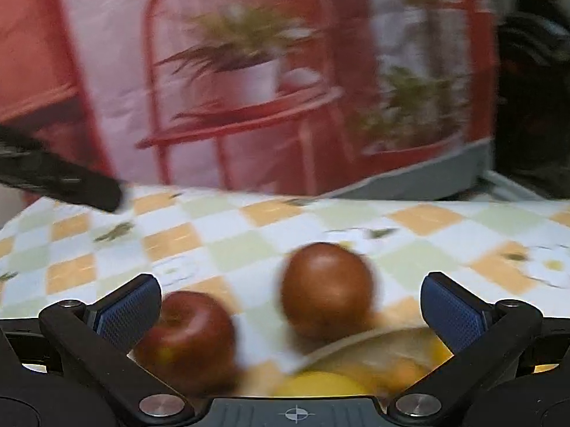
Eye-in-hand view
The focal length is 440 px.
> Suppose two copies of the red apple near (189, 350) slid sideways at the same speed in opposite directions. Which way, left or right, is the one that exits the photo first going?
left
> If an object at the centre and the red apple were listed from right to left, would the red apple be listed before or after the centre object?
after
